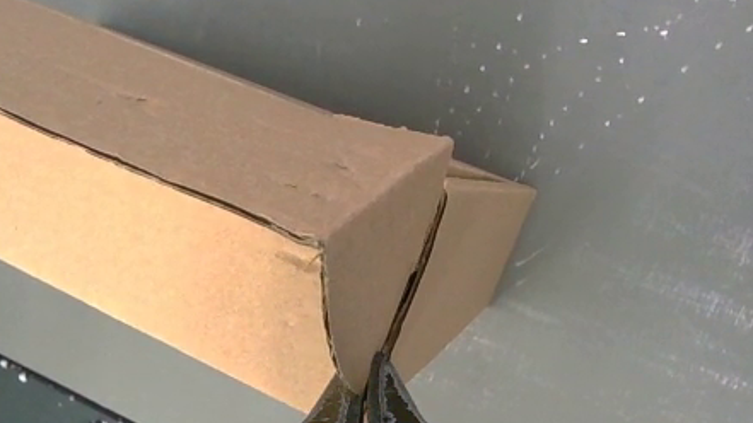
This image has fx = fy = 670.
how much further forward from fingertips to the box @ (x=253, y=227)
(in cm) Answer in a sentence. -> The remaining forward travel before the fingers are even with the box @ (x=253, y=227) is 2.1 centimeters.
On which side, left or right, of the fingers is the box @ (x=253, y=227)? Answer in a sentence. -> In the photo, the box @ (x=253, y=227) is found to the left of the gripper.
